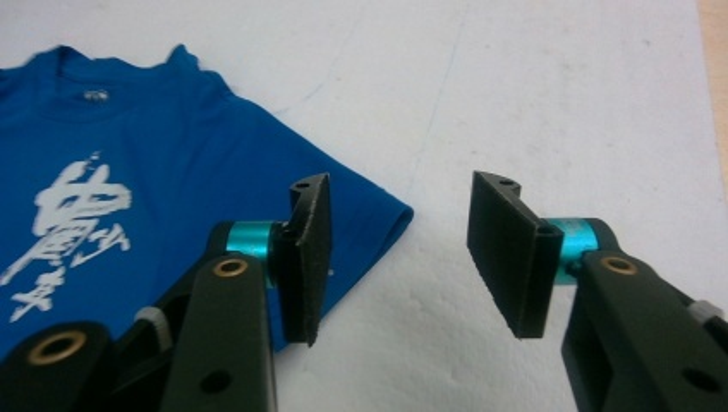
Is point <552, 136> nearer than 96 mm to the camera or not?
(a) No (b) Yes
a

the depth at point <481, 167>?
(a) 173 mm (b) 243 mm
a

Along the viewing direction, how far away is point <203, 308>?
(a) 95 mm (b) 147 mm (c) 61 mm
c

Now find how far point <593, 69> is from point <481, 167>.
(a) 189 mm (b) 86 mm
b

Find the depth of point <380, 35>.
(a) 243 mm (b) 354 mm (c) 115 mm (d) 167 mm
a

